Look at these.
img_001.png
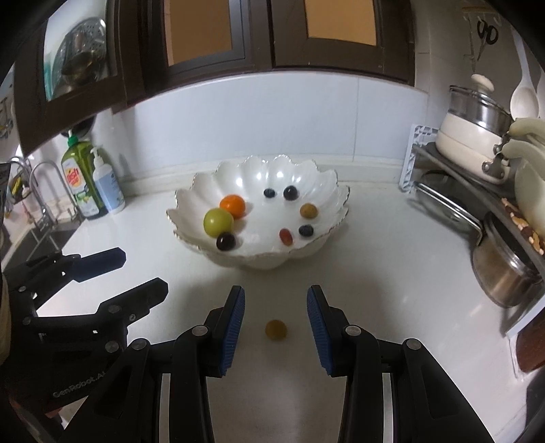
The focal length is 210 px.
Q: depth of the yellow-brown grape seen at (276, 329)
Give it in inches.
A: about 8.0 inches
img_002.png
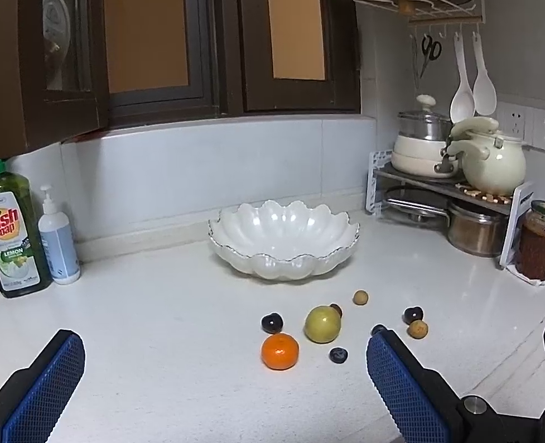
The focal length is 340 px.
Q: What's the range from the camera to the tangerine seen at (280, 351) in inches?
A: about 14.8 inches
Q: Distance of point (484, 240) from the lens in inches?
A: about 25.3 inches
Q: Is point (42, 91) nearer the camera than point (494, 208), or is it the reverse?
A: point (42, 91)
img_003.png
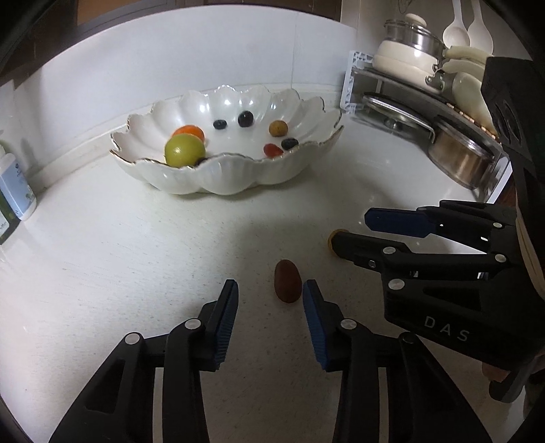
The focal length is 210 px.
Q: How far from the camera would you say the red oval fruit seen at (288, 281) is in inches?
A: about 5.5 inches
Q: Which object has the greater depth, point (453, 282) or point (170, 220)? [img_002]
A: point (170, 220)
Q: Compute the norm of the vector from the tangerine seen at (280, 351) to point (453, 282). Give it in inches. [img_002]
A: about 14.9 inches
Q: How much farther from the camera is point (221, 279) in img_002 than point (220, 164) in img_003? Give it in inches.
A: 17.7 inches
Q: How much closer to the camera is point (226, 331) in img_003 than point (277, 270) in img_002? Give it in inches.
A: 17.7 inches
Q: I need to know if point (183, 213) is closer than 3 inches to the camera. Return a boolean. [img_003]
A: false
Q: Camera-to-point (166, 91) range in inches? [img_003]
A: about 11.3 inches
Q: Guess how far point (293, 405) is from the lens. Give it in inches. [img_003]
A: about 3.7 inches
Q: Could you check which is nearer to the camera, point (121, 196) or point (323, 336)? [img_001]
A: point (323, 336)
